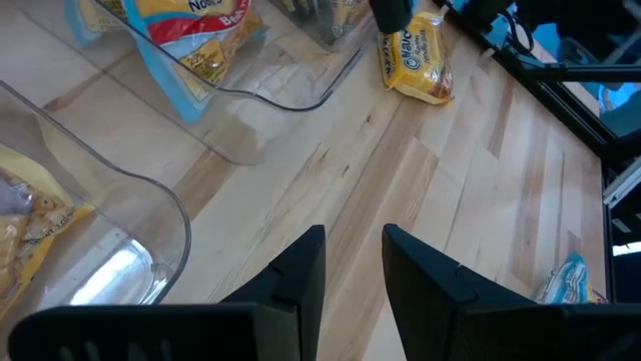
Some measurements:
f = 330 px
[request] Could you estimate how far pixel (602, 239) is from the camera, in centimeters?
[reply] That's 51 cm.
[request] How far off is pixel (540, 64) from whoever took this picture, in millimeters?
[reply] The depth is 570 mm.
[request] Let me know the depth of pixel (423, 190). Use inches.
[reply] Around 15 in.
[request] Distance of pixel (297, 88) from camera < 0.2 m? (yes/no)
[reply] no
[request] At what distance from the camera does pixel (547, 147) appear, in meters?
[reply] Estimated at 0.54 m.
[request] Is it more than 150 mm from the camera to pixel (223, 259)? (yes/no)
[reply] yes
